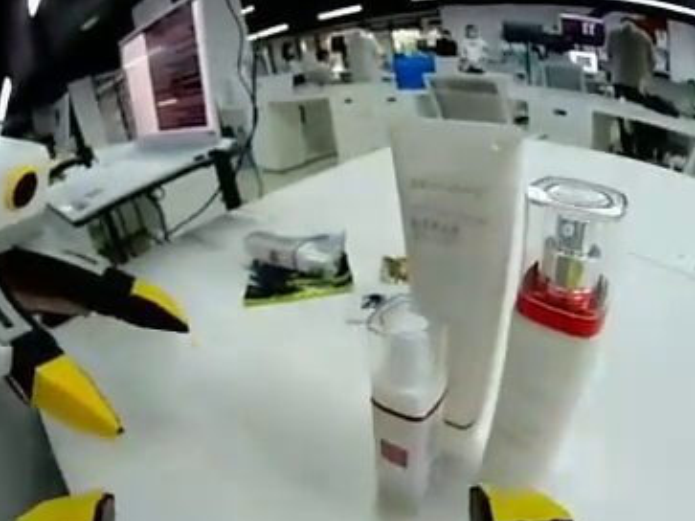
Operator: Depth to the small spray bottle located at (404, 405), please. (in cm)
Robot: Close to 15.7 cm.
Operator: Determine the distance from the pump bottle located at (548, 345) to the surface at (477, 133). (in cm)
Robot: approx 8.6 cm
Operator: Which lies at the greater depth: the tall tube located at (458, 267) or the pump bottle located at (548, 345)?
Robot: I think the tall tube.
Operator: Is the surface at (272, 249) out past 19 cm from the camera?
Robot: yes
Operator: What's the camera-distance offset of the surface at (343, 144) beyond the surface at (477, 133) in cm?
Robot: That's about 293.6 cm.
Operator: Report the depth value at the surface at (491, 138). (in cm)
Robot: Roughly 14.4 cm.
